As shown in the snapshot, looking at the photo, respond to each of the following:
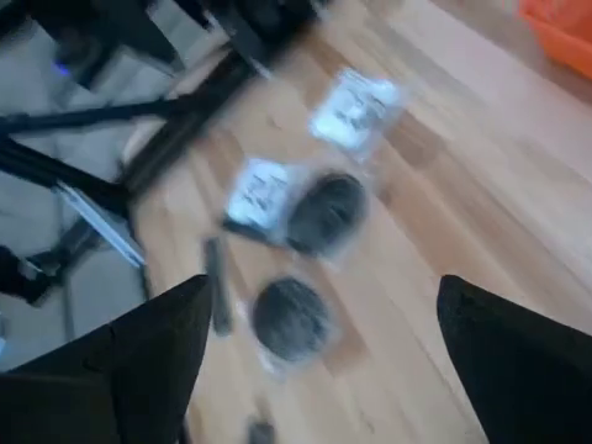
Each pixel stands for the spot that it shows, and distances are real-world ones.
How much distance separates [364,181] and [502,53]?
0.566 ft

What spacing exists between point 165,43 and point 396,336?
28.6 centimetres

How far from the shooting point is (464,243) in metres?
0.340

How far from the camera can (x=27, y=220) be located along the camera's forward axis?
9.100 feet

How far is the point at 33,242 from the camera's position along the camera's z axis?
8.559 feet

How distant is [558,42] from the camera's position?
0.306 meters

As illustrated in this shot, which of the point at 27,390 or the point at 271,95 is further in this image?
the point at 271,95

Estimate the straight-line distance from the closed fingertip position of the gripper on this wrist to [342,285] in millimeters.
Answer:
287

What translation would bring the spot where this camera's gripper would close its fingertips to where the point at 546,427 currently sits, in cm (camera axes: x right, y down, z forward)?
(3.5, 1.6, -4.1)

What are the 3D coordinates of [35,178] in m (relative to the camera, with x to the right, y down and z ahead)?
(-0.355, -0.059, 0.533)

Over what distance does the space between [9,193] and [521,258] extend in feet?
12.313

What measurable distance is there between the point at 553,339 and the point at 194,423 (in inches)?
17.63

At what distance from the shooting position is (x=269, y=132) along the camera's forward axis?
519 millimetres

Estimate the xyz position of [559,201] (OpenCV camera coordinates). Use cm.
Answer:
(20.3, -1.6, 31.1)

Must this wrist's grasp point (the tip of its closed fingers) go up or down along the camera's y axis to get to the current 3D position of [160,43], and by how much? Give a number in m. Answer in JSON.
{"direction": "up", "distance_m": 0.096}

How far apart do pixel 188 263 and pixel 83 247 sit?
0.858 feet

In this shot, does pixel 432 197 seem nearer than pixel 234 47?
Yes

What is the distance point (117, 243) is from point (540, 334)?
0.593 meters

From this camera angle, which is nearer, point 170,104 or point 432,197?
point 432,197

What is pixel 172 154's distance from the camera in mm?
614

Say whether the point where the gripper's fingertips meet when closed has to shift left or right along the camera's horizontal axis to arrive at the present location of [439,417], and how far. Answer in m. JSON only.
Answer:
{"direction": "right", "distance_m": 0.102}

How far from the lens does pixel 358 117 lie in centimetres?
42.3

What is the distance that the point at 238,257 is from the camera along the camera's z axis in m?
0.480

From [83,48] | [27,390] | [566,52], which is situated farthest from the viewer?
[83,48]

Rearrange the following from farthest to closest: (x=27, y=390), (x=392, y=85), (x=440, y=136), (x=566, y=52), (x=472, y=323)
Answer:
1. (x=392, y=85)
2. (x=440, y=136)
3. (x=566, y=52)
4. (x=472, y=323)
5. (x=27, y=390)

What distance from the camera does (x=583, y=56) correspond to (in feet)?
0.960

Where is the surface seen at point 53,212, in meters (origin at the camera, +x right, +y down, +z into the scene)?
(-1.591, -0.060, 2.578)
